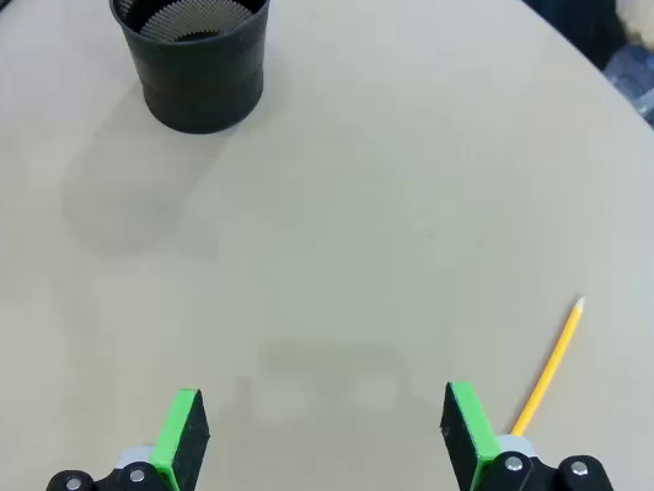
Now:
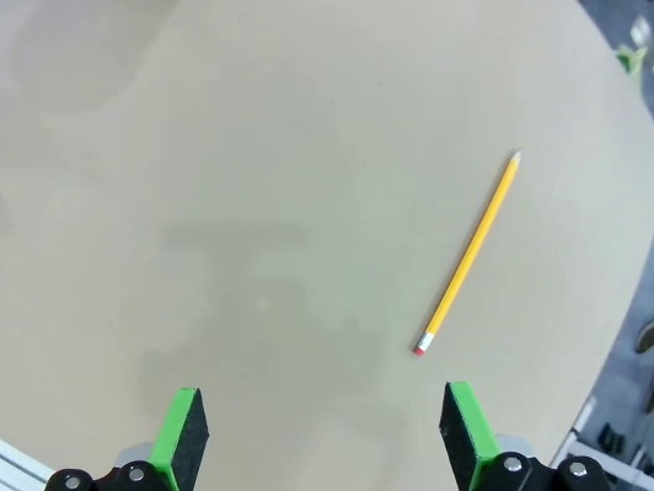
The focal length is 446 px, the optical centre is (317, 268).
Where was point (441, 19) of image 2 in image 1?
[497, 156]
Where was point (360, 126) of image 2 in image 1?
[409, 279]
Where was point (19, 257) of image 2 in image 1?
[58, 384]
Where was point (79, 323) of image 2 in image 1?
[110, 455]
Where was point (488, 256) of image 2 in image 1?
[547, 411]
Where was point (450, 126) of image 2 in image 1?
[507, 274]
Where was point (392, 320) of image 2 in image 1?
[436, 482]
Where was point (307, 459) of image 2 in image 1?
out of view
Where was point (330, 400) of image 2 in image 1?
out of view
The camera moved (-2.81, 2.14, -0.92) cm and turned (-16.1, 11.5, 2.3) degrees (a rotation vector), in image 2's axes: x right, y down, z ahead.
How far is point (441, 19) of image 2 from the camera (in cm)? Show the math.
Same point in image 1: (497, 156)
Lens distortion: too large to triangulate
Estimated depth ≈ 30.0 cm
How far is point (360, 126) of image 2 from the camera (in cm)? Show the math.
Same point in image 1: (409, 279)
Lens distortion: small
Corrected for the turn = (409, 279) rotated by (16.1, -11.5, -2.3) degrees = (317, 150)
Disparity in x = 317 − 360 = -43 px
Pixels from centre = 317 − 317 = 0 px
Depth = (focal length × move right − pixels from centre × move ahead) ÷ disparity = (446 × (-2.81) − 0 × (-0.92)) ÷ (-43) = (-1253.26 − 0) ÷ (-43) = -1253.26 ÷ (-43) = 29.1 cm
